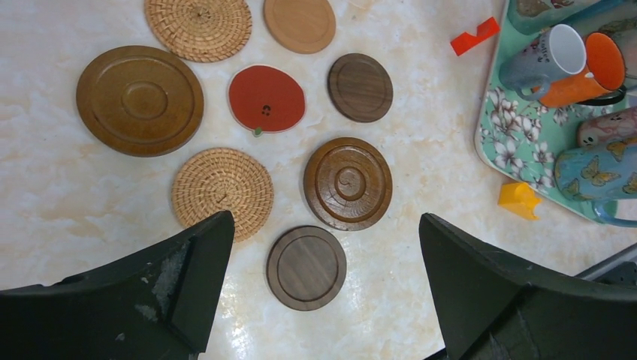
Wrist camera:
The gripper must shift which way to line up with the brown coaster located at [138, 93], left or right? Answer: left
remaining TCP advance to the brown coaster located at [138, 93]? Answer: 0.18 m
